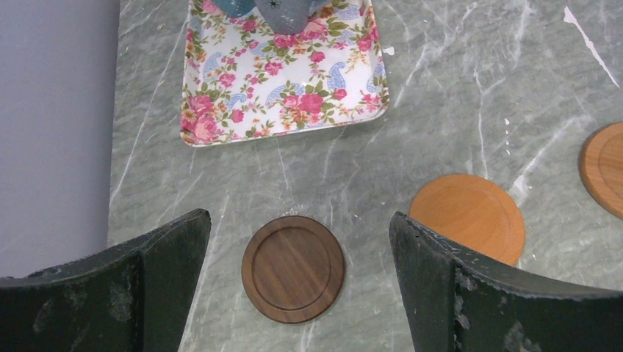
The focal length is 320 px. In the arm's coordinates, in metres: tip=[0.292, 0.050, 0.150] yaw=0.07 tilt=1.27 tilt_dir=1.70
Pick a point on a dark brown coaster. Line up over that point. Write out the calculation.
Dark brown coaster: at (292, 259)
Going straight down, the gripper lands at: (331, 255)
Gap right in the picture ≈ -0.034 m
Gap up in the picture ≈ -0.004 m
Picture right, in the arm's axes = (cos(yaw), sin(yaw)) = (cos(0.07), sin(0.07)) = (0.998, 0.070)
Picture up, in the arm's axes = (-sin(yaw), cos(yaw)) = (-0.070, 0.998)
Move = gap right * picture right + gap up * picture up = -0.034 * (0.998, 0.070) + (-0.004) * (-0.070, 0.998) = (-0.034, -0.006) m
New position = tip + move = (0.292, 0.050) + (-0.034, -0.006) = (0.258, 0.044) m
Distance to move = sqrt((-0.034)^2 + (-0.006)^2) = 0.035 m
Lined up already (within 0.02 m)? 0.035 >= 0.02, so no
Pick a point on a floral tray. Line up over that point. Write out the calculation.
Floral tray: at (273, 84)
Going straight down, the gripper lands at: (331, 255)
Gap right in the picture ≈ -0.060 m
Gap up in the picture ≈ 0.181 m
Picture right, in the arm's axes = (cos(yaw), sin(yaw)) = (cos(0.07), sin(0.07)) = (0.998, 0.070)
Picture up, in the arm's axes = (-sin(yaw), cos(yaw)) = (-0.070, 0.998)
Move = gap right * picture right + gap up * picture up = -0.060 * (0.998, 0.070) + 0.181 * (-0.070, 0.998) = (-0.073, 0.176) m
New position = tip + move = (0.292, 0.050) + (-0.073, 0.176) = (0.219, 0.226) m
Distance to move = sqrt((-0.073)^2 + 0.176^2) = 0.191 m
Lined up already (within 0.02 m)? 0.191 >= 0.02, so no
